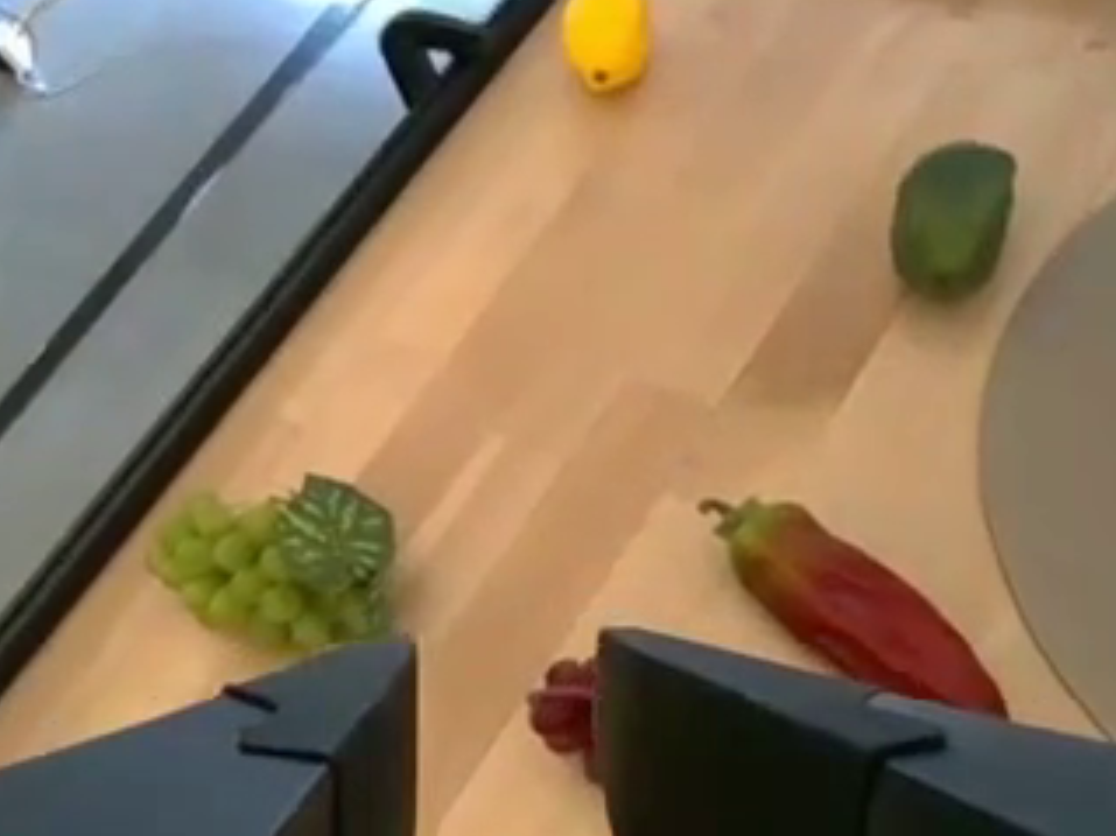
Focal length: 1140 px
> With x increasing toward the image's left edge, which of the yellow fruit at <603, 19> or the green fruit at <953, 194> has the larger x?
the yellow fruit
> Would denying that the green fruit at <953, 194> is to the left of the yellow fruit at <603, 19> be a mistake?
no
